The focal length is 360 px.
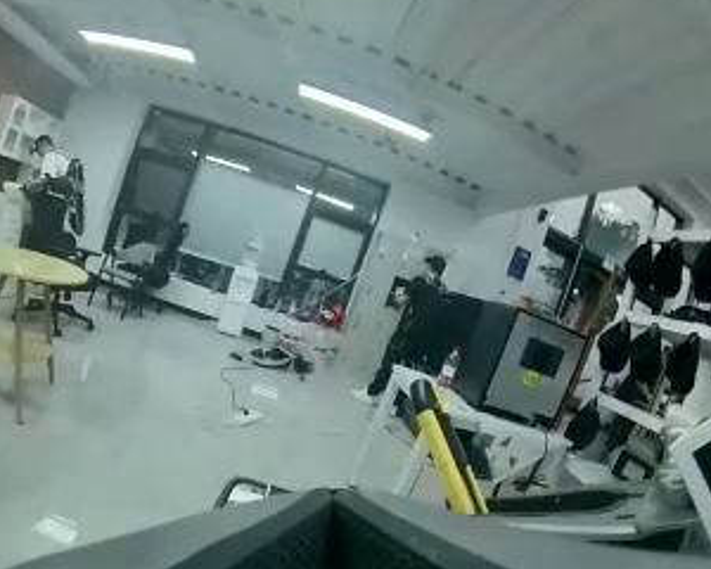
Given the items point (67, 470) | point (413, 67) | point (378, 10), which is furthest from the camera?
point (413, 67)

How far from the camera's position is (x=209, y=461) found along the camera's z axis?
62.88 inches

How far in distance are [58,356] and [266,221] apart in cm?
296.8

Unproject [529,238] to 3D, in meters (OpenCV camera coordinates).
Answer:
(2.532, -0.695, 5.019)

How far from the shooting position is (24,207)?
3093mm

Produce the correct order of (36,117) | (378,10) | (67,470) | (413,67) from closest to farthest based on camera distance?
1. (67,470)
2. (378,10)
3. (413,67)
4. (36,117)

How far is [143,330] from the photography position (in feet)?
10.070

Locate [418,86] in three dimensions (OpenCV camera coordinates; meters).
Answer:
(0.527, -1.613, 2.758)

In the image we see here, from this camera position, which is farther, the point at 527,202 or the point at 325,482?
the point at 527,202

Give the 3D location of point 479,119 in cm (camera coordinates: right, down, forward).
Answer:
(105.8, -139.6, 287.7)

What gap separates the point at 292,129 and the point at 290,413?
350.1 centimetres

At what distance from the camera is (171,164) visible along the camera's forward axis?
422.5 centimetres

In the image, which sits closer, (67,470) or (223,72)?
(67,470)

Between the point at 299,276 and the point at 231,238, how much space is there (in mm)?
1009

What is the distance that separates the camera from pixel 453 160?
4.045 meters

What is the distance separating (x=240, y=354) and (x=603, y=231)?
232.55 inches

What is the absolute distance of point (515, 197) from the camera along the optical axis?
14.098ft

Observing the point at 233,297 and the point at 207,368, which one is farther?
the point at 233,297

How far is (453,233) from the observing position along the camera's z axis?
15.544 ft

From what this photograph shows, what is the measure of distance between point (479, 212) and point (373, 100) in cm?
210.8

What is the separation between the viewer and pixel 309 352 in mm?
4074

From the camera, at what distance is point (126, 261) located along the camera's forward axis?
3.448 meters

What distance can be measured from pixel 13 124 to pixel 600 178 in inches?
243.74
